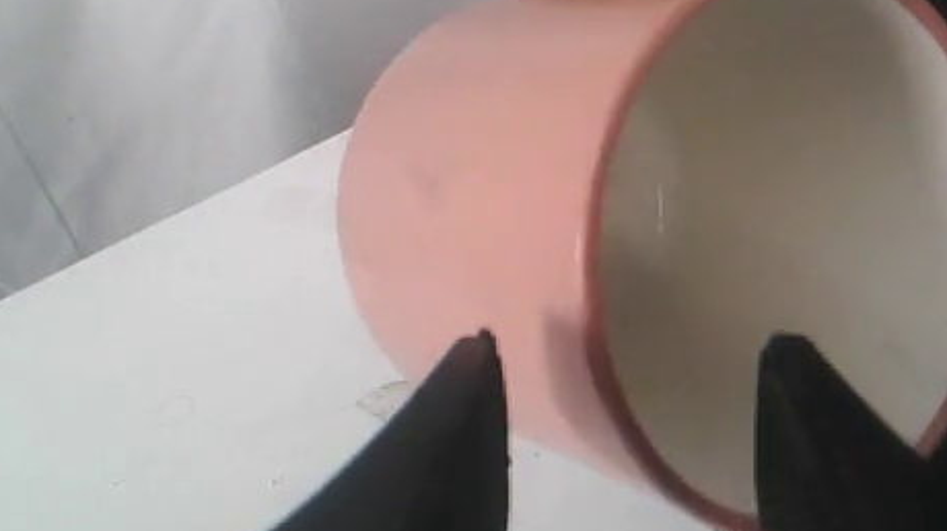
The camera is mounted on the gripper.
(1) How much space is there between your fingertips and the pink mug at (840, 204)?
Solution: 3.1 in
